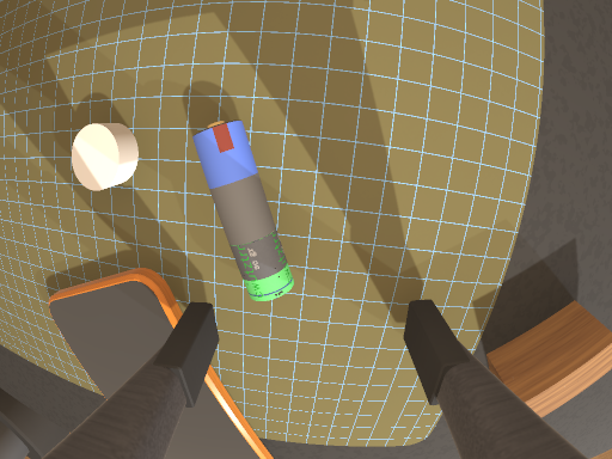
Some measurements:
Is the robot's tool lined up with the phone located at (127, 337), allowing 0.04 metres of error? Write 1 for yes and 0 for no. 0
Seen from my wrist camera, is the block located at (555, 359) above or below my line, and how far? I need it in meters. Down: 0.013 metres
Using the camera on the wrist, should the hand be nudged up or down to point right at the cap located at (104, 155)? Up
